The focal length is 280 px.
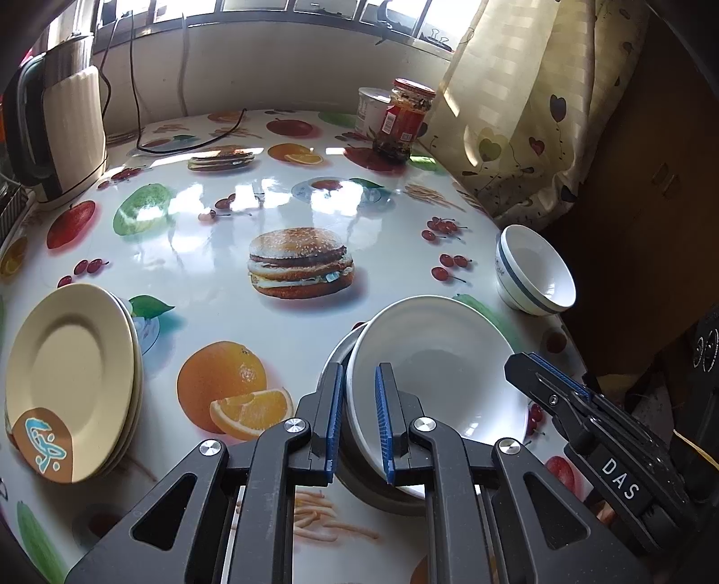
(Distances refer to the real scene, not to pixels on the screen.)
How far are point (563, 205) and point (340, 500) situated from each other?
27.10 inches

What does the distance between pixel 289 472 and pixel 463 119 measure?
627mm

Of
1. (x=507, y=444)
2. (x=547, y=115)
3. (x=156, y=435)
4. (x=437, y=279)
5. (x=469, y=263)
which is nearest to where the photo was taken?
(x=507, y=444)

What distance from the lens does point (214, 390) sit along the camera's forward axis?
158 mm

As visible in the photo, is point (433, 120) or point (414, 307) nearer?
point (414, 307)

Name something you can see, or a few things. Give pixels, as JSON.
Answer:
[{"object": "cream plates", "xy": [72, 382]}]

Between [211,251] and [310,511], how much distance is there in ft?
0.714

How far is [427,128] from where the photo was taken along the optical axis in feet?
1.652

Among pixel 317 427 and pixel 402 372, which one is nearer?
pixel 317 427

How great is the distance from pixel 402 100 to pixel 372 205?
17.9 centimetres

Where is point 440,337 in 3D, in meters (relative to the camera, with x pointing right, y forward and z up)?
(0.048, 0.153, -0.021)

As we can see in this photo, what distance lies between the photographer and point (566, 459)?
18.5 cm

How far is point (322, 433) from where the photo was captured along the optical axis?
74mm

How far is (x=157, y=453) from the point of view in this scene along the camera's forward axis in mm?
122

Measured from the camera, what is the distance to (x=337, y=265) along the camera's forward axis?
24.4cm

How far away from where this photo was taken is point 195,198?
9.77 inches

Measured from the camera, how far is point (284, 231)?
0.252m

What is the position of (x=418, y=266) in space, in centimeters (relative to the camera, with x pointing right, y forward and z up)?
(6.1, 27.2, 3.5)
